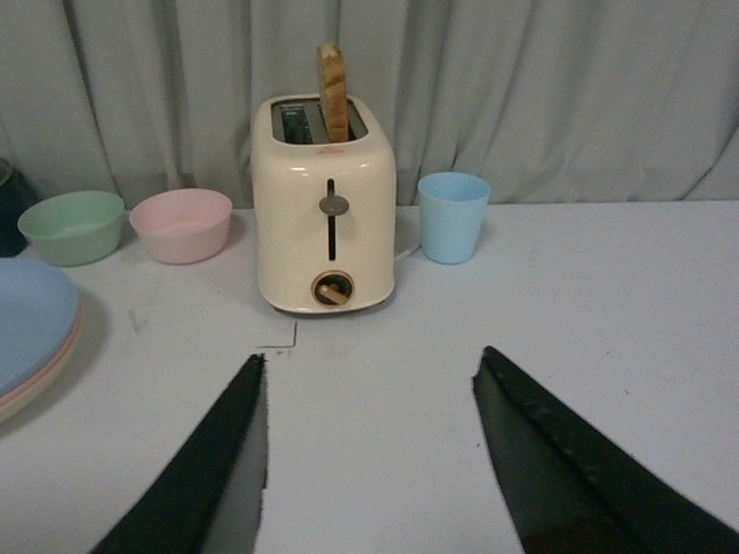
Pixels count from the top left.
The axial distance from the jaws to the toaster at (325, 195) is 33.4 centimeters.
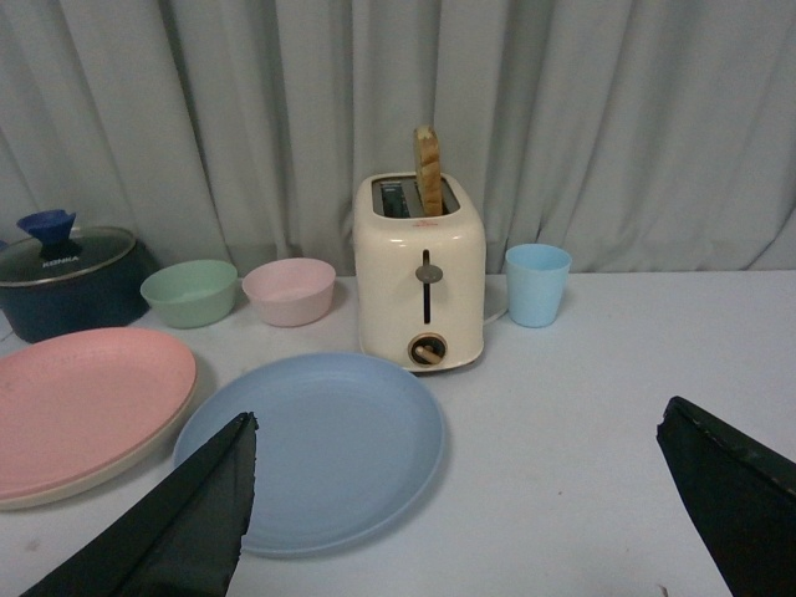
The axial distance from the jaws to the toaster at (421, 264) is 33.5 centimeters.
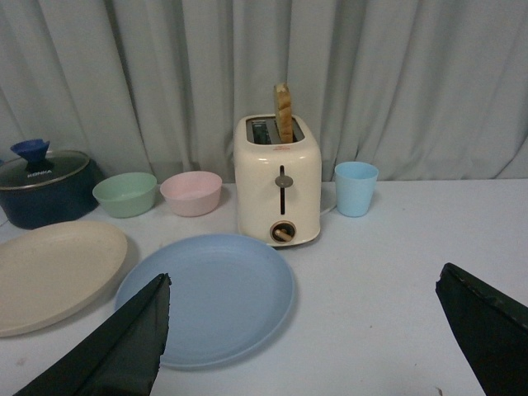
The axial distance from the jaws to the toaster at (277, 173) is 33.6 centimeters.
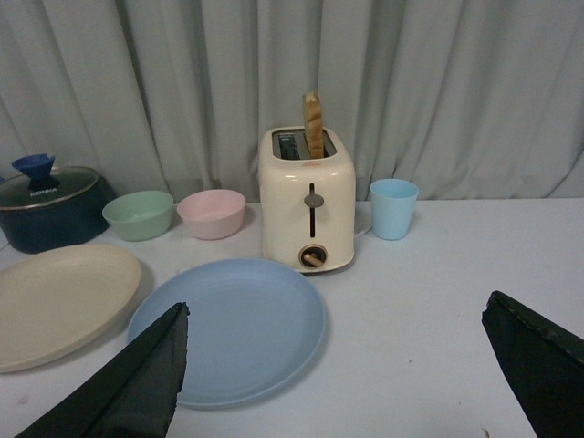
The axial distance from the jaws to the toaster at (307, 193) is 33.6 centimeters.
